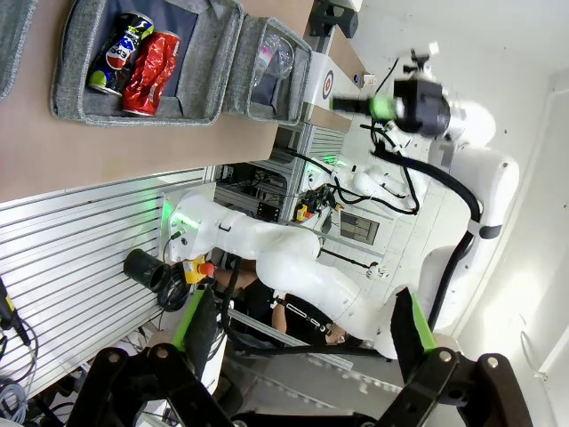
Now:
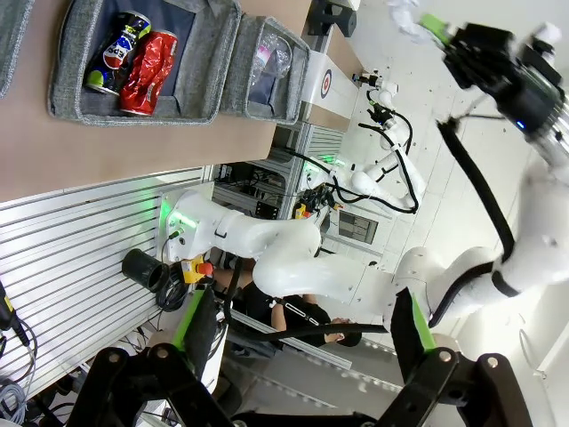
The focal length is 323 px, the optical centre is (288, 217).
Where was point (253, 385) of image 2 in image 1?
[254, 385]
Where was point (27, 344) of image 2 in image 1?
[28, 344]
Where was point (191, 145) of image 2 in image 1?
[193, 146]
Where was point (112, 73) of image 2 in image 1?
[115, 73]
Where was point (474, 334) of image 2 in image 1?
[475, 334]
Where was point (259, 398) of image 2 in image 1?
[259, 399]
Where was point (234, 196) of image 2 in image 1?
[235, 196]
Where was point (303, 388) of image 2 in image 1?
[304, 389]
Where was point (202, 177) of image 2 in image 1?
[204, 177]
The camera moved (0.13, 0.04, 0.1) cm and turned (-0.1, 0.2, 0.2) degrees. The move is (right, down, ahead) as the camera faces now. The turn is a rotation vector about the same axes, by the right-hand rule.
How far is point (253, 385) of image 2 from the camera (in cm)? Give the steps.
In image 1: (254, 385)
Lens distortion: too large to triangulate
Depth ≈ 307.8 cm
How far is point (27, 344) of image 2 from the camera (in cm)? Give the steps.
In image 1: (28, 344)
Lens distortion: too large to triangulate
Depth ≈ 46.0 cm
